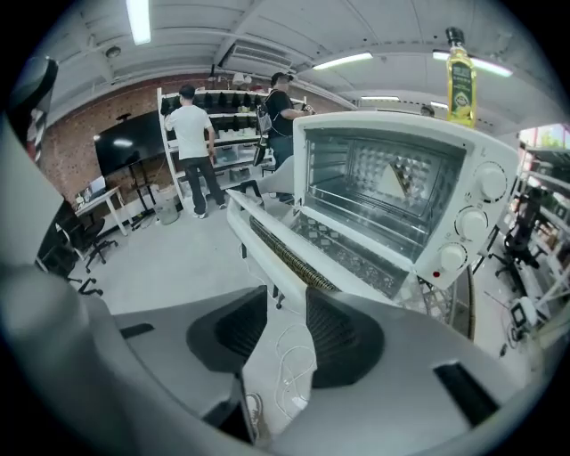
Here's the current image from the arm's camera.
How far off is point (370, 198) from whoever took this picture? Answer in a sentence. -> The camera is separated from point (370, 198) by 0.44 m.
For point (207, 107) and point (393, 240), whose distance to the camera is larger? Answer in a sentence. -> Of point (207, 107) and point (393, 240), the one farther from the camera is point (207, 107).
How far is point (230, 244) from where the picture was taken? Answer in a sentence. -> From the viewpoint of this photo, point (230, 244) is 1.31 m away.
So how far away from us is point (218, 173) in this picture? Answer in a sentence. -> The distance from the camera to point (218, 173) is 2.18 m.
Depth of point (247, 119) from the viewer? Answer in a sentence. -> Point (247, 119) lies at roughly 2.08 m from the camera.
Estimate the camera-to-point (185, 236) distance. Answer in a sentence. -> Point (185, 236) has a depth from the camera of 1.43 m.
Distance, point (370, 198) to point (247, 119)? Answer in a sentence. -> distance from point (370, 198) to point (247, 119) is roughly 2.67 m
